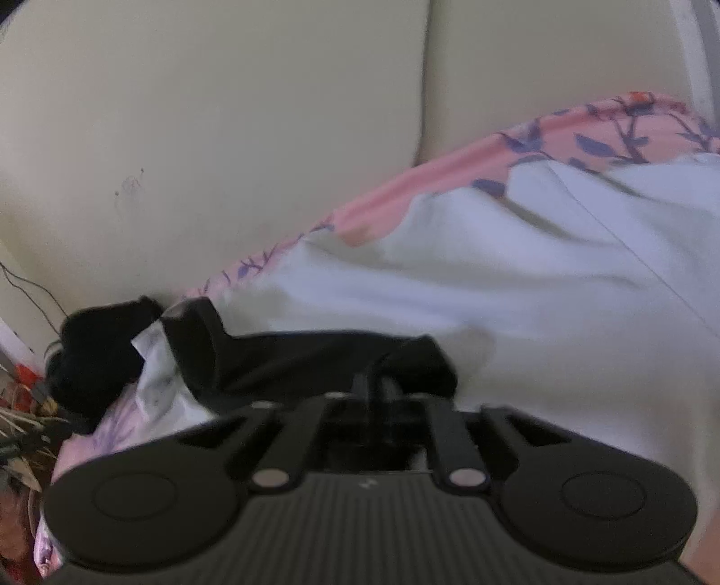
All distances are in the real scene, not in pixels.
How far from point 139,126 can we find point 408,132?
14.31 inches

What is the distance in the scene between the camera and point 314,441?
71 mm

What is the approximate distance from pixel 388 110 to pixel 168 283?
1.542 feet

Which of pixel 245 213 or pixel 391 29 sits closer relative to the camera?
pixel 391 29

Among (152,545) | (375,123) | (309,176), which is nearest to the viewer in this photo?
(152,545)

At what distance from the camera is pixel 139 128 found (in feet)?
1.090

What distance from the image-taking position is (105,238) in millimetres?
458

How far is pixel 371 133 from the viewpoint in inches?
13.53

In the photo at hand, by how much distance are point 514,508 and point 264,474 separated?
0.046 metres

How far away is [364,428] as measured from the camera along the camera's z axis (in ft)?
0.299

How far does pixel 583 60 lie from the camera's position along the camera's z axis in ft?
0.789

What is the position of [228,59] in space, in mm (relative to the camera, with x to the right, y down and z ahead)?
(-161, -274, 283)

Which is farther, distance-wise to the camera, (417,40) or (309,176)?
(309,176)

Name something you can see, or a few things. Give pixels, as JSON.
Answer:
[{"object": "black garment", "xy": [315, 360]}]

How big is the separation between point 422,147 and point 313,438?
351 mm

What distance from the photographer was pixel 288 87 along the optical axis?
31.0 cm

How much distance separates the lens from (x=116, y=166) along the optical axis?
36.8 cm

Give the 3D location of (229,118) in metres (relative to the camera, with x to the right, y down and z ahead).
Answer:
(-0.169, -0.218, 0.335)
